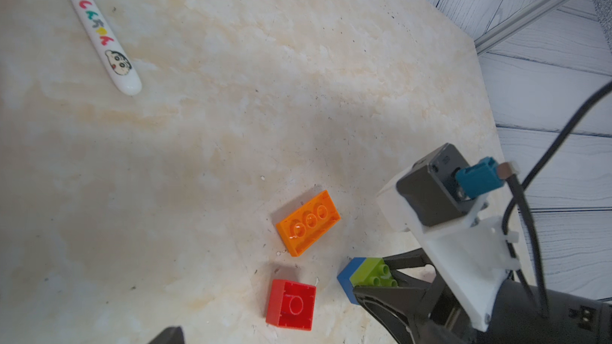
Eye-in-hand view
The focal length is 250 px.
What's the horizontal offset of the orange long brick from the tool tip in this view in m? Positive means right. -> 0.017
